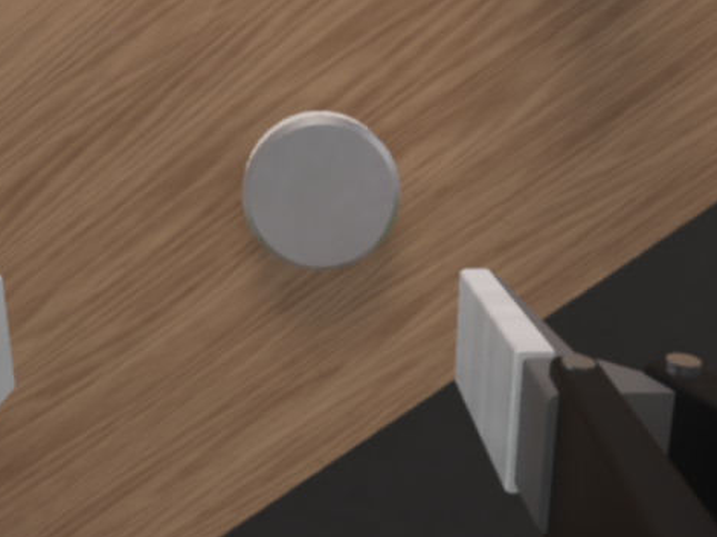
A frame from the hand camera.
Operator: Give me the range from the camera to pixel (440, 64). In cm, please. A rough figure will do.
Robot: 41
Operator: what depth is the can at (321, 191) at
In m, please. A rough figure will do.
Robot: 0.39
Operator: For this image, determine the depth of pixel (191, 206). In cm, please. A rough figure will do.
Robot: 42
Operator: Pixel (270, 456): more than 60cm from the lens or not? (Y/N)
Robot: N.
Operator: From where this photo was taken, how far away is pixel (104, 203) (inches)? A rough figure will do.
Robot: 16
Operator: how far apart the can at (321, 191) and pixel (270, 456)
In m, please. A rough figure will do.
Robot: 0.18
